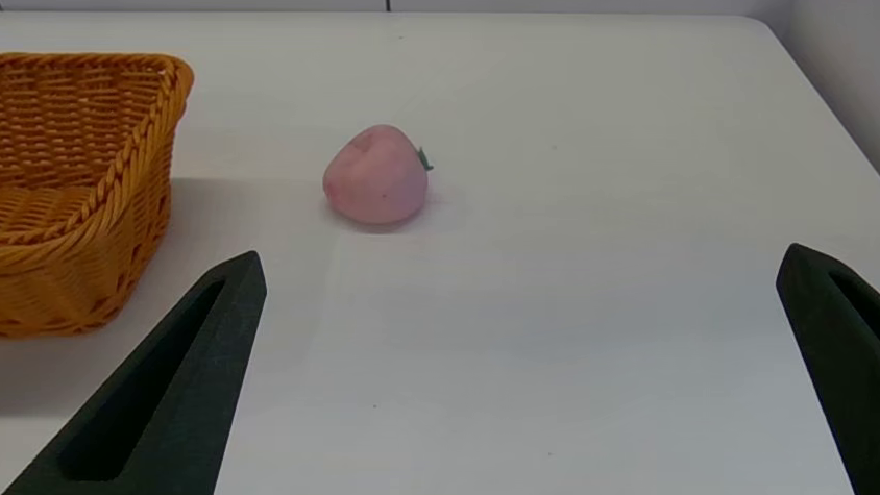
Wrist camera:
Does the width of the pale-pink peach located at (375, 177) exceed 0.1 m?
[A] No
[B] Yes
[A]
